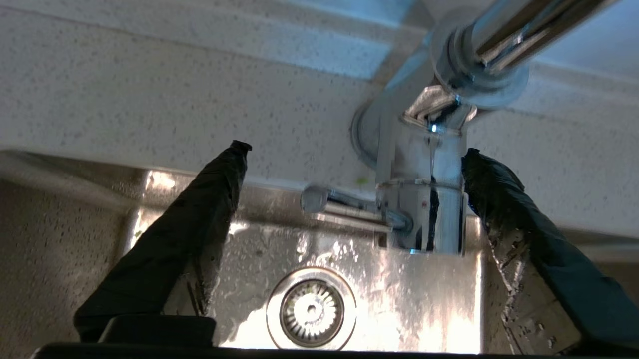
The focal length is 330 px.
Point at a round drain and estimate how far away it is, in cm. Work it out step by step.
Position in the image: (311, 308)
Opposite edges: (267, 307), (356, 309)
Size in pixels = √((356 − 267)² + (309 − 307)²) = 89 px
Actual size ≈ 10.8 cm
Depth = focal length × actual size ÷ size in pixels = 330 × 10.8 ÷ 89 = 40.0 cm
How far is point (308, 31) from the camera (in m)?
0.189
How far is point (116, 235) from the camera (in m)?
0.355
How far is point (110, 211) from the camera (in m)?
0.330
